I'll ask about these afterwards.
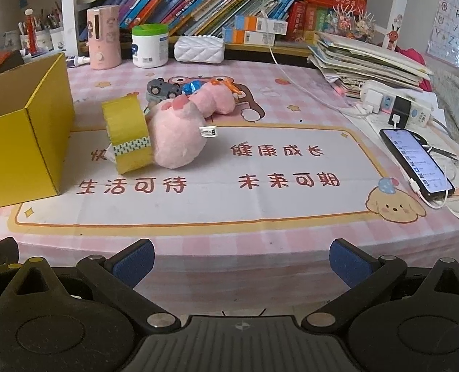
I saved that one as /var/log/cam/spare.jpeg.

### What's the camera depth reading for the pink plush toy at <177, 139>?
Roughly 0.296 m.

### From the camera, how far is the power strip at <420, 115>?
Roughly 0.470 m.

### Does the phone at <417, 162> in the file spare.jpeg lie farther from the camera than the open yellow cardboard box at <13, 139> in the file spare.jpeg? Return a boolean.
True

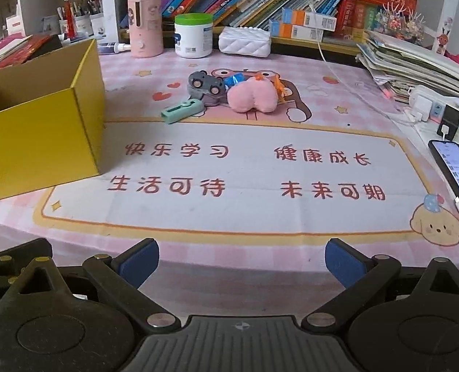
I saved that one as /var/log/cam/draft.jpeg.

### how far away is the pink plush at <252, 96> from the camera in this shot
Roughly 0.395 m.

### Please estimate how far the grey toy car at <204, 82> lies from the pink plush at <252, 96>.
Roughly 0.078 m.

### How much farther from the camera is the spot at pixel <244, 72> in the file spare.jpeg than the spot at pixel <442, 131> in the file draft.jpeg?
0.238 m.

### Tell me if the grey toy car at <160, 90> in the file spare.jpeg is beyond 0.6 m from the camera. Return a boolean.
False

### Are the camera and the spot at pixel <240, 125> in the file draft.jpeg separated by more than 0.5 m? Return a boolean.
False

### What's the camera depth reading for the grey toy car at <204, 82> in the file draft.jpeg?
Roughly 0.399 m.

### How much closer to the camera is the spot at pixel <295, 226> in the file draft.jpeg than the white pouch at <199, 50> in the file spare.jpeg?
0.333 m.

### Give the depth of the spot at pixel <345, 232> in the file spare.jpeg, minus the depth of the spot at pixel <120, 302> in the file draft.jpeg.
0.221 m.

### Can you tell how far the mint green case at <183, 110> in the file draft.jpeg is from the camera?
Roughly 0.391 m.

